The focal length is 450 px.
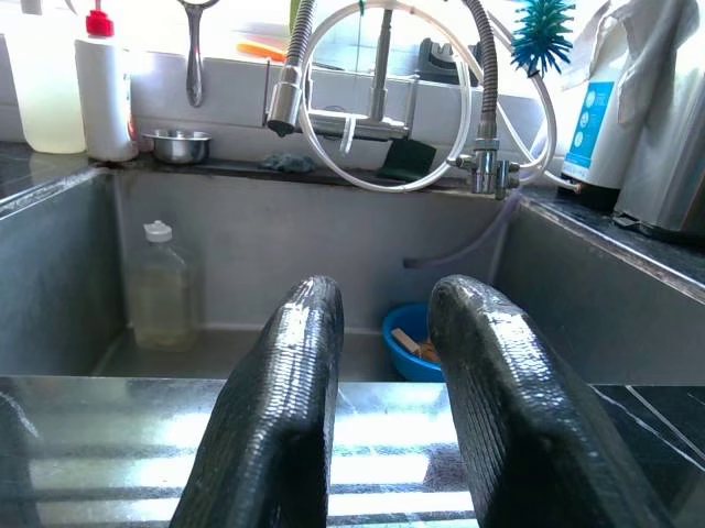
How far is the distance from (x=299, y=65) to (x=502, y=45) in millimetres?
220

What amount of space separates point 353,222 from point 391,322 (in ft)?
0.481

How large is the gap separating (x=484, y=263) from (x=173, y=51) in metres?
0.508

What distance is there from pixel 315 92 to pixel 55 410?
20.57 inches

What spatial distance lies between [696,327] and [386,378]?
345mm

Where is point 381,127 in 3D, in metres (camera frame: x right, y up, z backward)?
(0.032, 0.175, -0.562)

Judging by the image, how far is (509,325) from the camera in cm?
7.2

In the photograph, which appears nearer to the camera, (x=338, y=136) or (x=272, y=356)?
(x=272, y=356)

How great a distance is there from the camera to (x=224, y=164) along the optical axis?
1.871ft

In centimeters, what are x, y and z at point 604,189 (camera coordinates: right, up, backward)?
(30.8, 9.1, -54.1)

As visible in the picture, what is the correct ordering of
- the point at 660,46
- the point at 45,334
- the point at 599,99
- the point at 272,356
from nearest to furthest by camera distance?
the point at 272,356 → the point at 45,334 → the point at 660,46 → the point at 599,99

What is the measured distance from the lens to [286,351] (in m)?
0.066

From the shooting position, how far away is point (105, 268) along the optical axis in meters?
0.515

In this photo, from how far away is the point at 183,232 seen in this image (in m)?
0.569

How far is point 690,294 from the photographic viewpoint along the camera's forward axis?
0.333 metres

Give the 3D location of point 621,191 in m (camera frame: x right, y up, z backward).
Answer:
(0.309, 0.083, -0.506)

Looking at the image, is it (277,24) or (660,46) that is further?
(277,24)

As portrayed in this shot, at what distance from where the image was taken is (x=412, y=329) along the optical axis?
0.627 metres

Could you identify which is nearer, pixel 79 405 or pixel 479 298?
pixel 479 298

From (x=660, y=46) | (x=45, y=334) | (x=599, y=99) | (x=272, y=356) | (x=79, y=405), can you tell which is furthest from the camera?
(x=599, y=99)

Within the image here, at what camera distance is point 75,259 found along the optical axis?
0.449m

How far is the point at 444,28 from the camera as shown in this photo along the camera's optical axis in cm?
51.6

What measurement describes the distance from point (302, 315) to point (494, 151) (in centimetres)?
39.3
